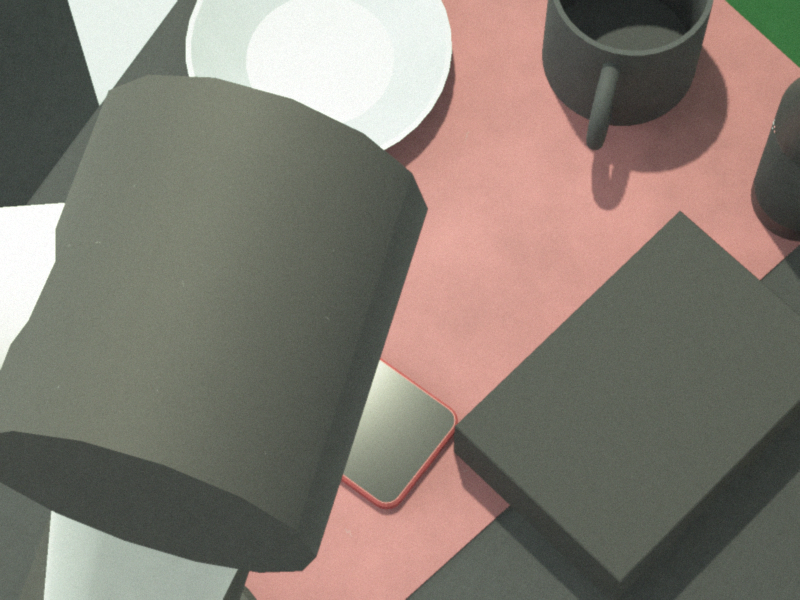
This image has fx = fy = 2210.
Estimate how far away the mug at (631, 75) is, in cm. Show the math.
True size ≈ 8.6 cm
Endpoints: (545, 75), (694, 75)
Size in pixels = 694 - 545 = 149 px
Distance = focal length * true size / size in pixels = 2210 * 8.6 / 149 = 127.6 cm
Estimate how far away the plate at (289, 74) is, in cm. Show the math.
True size ≈ 14.8 cm
Endpoints: (189, 74), (447, 74)
Size in pixels = 447 - 189 = 258 px
Distance = focal length * true size / size in pixels = 2210 * 14.8 / 258 = 126.8 cm
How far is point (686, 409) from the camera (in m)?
1.168
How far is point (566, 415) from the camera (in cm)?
116.7
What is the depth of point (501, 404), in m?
1.170
